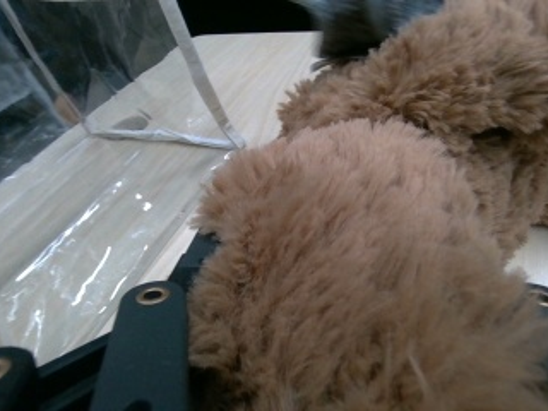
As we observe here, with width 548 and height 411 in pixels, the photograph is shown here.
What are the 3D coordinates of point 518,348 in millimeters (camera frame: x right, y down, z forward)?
(39, 23, 57)

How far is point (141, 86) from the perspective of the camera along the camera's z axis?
318 mm

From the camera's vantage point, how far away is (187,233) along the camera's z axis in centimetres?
28.4

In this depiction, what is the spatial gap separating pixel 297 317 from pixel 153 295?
31 millimetres

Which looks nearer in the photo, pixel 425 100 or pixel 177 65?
pixel 425 100

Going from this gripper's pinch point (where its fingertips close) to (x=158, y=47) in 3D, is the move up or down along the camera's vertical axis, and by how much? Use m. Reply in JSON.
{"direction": "up", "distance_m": 0.123}

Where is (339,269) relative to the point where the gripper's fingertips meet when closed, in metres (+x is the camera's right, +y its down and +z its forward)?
(-0.002, 0.004, -0.045)

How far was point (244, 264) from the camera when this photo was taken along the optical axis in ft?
0.244

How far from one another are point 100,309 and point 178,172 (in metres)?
0.136

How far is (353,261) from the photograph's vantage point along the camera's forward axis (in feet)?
0.225

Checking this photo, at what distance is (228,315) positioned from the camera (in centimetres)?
7.0

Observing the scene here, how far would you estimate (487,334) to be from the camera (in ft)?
0.195

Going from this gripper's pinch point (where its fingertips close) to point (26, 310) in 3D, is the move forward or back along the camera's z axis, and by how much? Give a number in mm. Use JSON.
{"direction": "forward", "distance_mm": 151}

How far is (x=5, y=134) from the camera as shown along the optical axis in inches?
15.10

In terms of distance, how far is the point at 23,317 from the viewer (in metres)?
0.261

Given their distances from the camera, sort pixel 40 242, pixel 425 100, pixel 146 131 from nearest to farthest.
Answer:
pixel 425 100 → pixel 40 242 → pixel 146 131

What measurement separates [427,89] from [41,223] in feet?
1.088

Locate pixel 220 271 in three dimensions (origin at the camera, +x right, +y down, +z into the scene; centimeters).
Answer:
(-1.1, 1.3, 7.5)

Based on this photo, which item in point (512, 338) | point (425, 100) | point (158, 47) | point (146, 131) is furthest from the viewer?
point (146, 131)

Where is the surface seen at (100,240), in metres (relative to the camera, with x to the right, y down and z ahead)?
(-0.137, 0.028, 0.299)

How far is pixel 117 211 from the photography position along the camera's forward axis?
1.049 ft

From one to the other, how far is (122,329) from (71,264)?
0.848 feet

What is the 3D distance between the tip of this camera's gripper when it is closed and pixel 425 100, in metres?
0.058

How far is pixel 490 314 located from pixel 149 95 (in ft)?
1.036

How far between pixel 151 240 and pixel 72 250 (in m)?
0.066

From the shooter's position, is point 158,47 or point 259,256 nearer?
point 259,256

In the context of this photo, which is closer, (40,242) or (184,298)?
(184,298)
